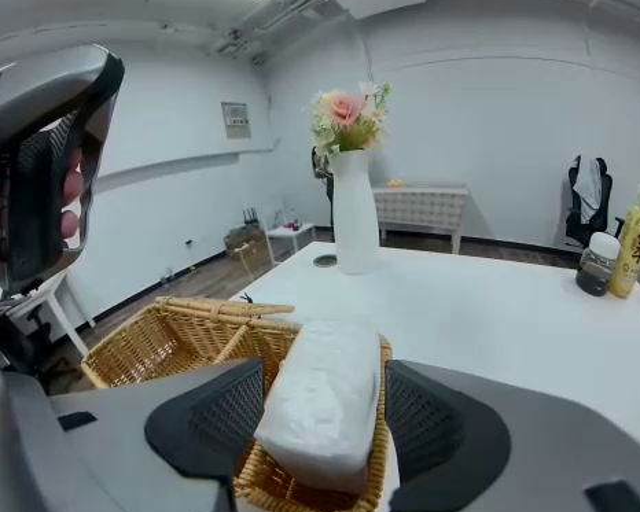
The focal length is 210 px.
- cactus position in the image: no cactus in view
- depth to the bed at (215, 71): not in view
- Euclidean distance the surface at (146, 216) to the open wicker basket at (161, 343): 265.9 cm
